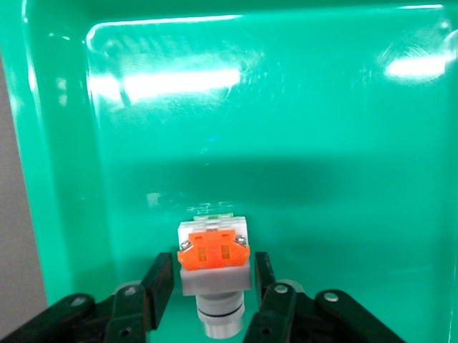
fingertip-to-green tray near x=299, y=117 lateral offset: Right 5cm
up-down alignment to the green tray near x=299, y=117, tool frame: Up 10cm
